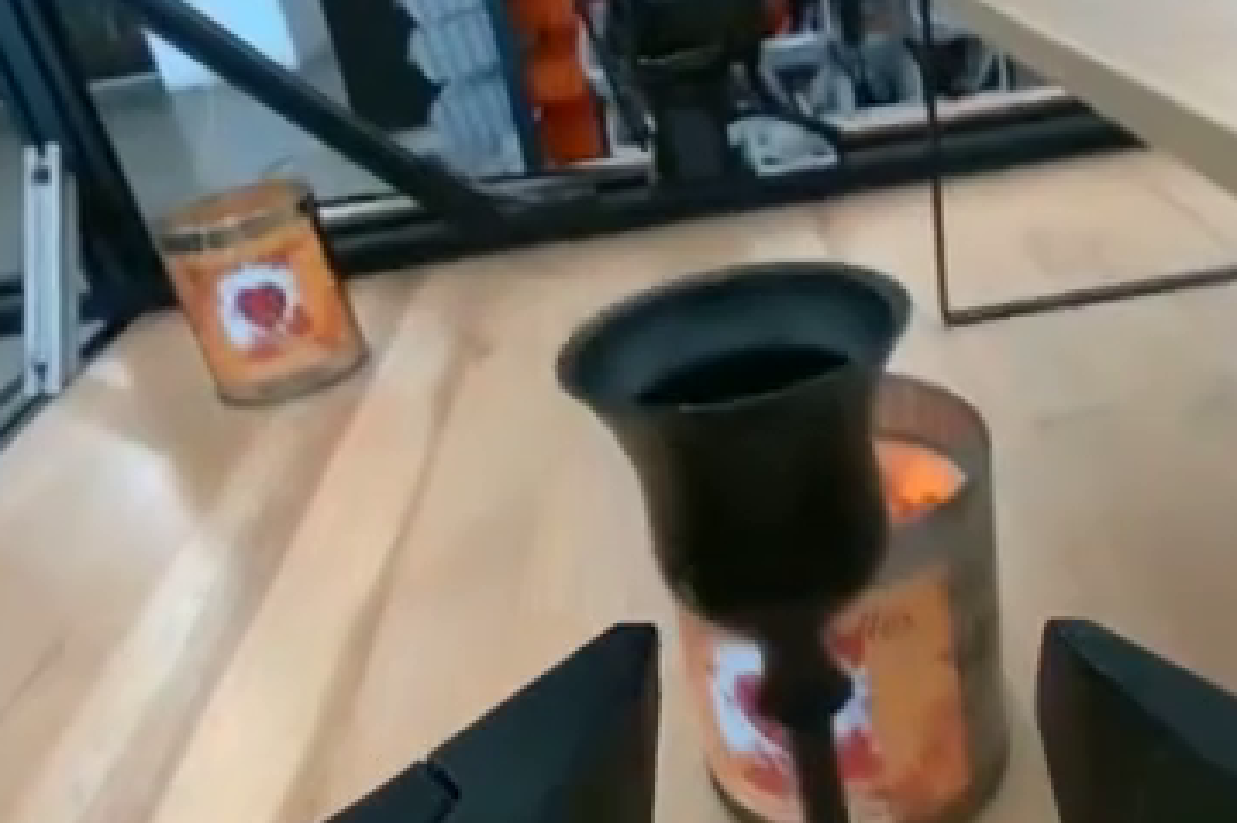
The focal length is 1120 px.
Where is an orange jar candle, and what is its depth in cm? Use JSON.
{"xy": [263, 301], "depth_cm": 52.3}
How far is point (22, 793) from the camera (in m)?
0.322
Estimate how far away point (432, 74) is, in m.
2.711
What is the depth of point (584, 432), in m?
0.466
